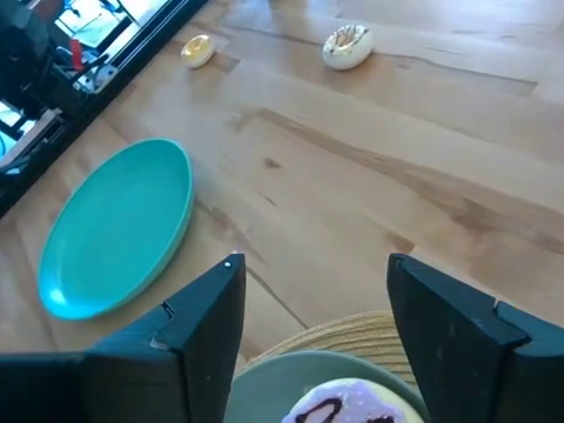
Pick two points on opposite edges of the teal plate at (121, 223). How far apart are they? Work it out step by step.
Actual span ≈ 19.4 cm
Edges: (48, 311), (186, 153)
Apparent span = √((186 - 48)² + (311 - 153)²) = 210 px
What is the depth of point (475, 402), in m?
0.070
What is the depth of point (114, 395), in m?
0.039
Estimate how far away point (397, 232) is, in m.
0.260
